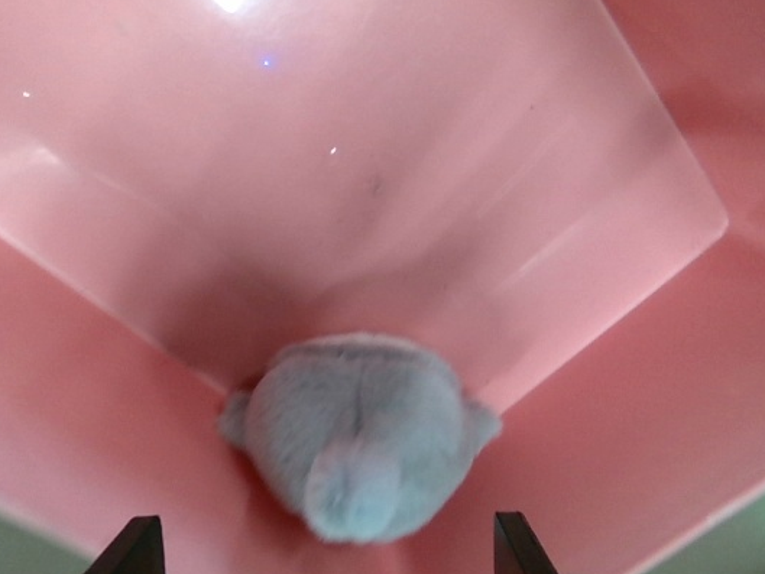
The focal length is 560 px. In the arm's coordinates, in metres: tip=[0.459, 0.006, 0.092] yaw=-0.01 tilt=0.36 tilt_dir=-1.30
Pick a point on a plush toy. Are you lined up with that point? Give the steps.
Plush toy: at (360, 431)
Going straight down, the gripper lands at: (325, 476)
Offset right in the image ≈ 0.013 m
Offset up in the image ≈ 0.005 m
Image right, in the arm's axes = (cos(yaw), sin(yaw)) = (cos(-0.01), sin(-0.01)) = (1.000, -0.010)
Image up, in the arm's axes = (-sin(yaw), cos(yaw)) = (0.010, 1.000)
Move = offset right * image right + offset up * image up = 0.013 * (1.000, -0.010) + 0.005 * (0.010, 1.000) = (0.013, 0.005) m
Goal = tip + move = (0.459, 0.006) + (0.013, 0.005) = (0.472, 0.011) m
Distance to move = sqrt(0.013^2 + 0.005^2) = 0.014 m
Lined up (within 0.02 m)? 0.014 < 0.02, so yes
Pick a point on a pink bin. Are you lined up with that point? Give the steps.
Pink bin: at (547, 175)
Going straight down, the gripper lands at: (325, 476)
Offset right in the image ≈ 0.098 m
Offset up in the image ≈ 0.076 m
Image right, in the arm's axes = (cos(yaw), sin(yaw)) = (cos(-0.01), sin(-0.01)) = (1.000, -0.010)
Image up, in the arm's axes = (-sin(yaw), cos(yaw)) = (0.010, 1.000)
Move = offset right * image right + offset up * image up = 0.098 * (1.000, -0.010) + 0.076 * (0.010, 1.000) = (0.099, 0.075) m
Goal = tip + move = (0.459, 0.006) + (0.099, 0.075) = (0.558, 0.081) m
Distance to move = sqrt(0.099^2 + 0.075^2) = 0.124 m
Lined up (within 0.02 m)? 0.124 >= 0.02, so no
